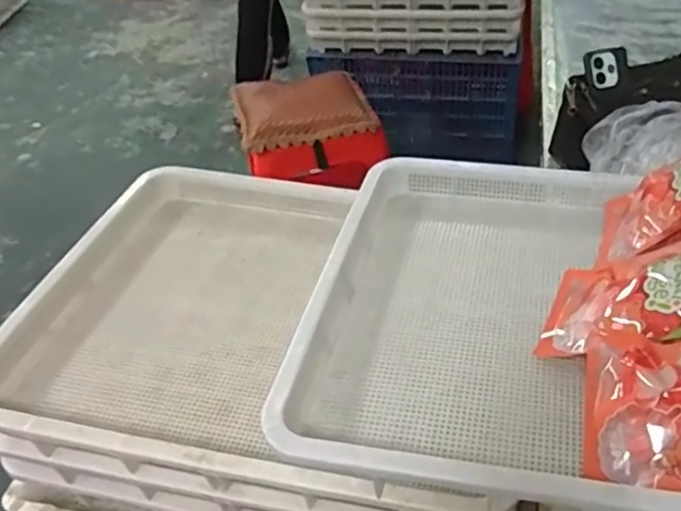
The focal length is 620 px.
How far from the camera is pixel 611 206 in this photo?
2.681 feet

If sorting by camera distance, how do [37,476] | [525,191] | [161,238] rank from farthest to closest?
[161,238], [525,191], [37,476]

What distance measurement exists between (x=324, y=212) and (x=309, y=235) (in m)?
0.061

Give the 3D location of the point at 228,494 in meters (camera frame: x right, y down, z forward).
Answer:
(-0.120, 0.269, 0.693)

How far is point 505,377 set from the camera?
630 mm

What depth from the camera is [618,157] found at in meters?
0.881

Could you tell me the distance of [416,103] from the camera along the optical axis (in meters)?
2.157

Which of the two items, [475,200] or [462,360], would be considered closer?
[462,360]

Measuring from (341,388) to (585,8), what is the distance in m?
1.367

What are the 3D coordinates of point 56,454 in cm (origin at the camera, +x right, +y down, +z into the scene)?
(-32.2, 23.4, 75.4)

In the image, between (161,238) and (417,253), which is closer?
(417,253)

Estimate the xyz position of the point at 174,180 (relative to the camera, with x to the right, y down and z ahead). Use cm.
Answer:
(-26.2, -11.8, 107.7)

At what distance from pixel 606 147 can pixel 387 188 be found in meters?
0.335

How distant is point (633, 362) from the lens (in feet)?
1.762

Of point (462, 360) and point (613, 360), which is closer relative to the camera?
point (613, 360)

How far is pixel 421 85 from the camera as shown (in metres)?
2.111

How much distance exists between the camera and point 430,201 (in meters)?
0.906

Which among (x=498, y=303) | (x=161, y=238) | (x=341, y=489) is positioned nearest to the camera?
(x=341, y=489)

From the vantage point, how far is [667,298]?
1.859 feet

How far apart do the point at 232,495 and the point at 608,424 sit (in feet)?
1.365

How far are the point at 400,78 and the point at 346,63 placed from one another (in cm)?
18.2

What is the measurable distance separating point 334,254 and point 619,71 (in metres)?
0.585

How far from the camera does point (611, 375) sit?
21.53 inches
